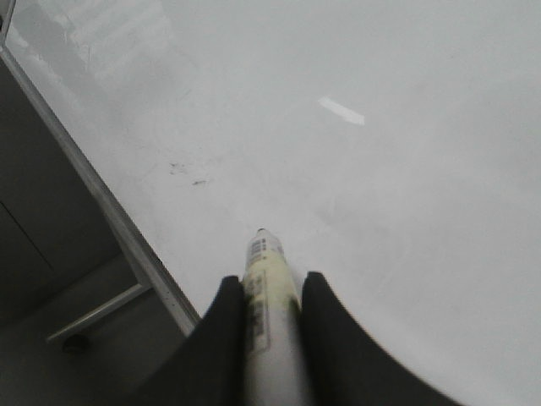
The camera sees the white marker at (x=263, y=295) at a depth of 10.0 centimetres.
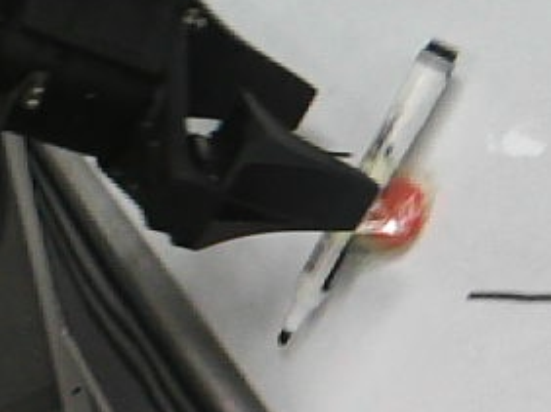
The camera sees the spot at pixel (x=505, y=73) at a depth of 38.7 centimetres.
